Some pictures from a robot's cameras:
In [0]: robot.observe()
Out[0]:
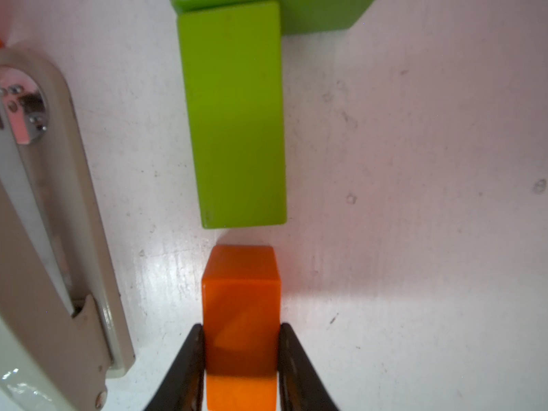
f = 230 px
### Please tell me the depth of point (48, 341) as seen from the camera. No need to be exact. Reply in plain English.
78 mm or so.

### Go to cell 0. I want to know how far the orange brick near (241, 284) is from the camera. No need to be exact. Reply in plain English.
82 mm, roughly.

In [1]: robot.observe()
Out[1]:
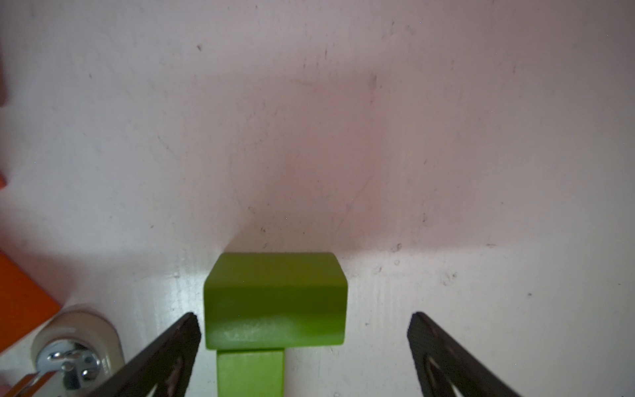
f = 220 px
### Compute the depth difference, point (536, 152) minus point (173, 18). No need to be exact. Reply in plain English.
29 mm more distance.

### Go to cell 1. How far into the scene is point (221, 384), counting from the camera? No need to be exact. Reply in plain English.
The depth is 100 mm.

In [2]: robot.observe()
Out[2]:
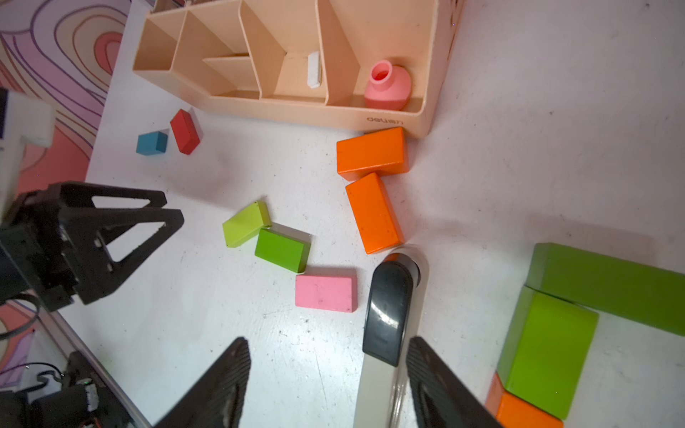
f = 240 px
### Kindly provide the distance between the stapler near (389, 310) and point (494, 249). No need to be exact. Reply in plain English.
Roughly 99 mm in a straight line.

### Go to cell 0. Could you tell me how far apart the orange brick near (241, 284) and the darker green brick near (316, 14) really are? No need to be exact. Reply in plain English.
Looks like 89 mm.

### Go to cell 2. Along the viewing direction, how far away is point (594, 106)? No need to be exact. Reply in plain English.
It's about 173 mm away.

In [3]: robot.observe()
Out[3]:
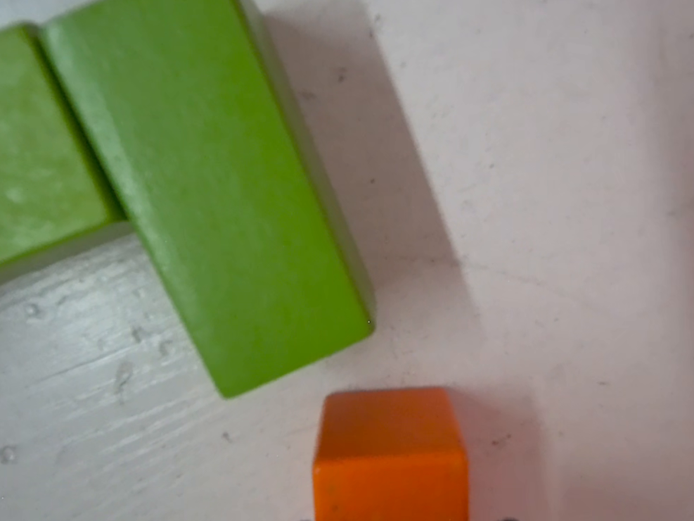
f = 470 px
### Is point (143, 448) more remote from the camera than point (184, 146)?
yes

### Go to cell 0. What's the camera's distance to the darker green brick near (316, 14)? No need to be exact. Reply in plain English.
Its depth is about 78 mm.

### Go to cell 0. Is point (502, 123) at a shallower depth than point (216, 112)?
no

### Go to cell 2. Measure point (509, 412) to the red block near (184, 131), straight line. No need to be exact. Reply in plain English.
That's roughly 449 mm.

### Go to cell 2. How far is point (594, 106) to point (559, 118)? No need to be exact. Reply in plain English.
They're about 20 mm apart.

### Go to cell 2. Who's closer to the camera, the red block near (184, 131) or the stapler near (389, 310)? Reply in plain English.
The stapler is nearer the lens.

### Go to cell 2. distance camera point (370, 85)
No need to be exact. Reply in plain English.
I'd say 217 mm.

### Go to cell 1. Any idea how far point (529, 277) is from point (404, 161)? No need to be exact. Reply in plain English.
My estimate is 112 mm.

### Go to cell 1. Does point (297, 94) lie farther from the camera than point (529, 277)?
no

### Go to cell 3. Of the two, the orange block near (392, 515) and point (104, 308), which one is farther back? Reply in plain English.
Point (104, 308) is more distant.

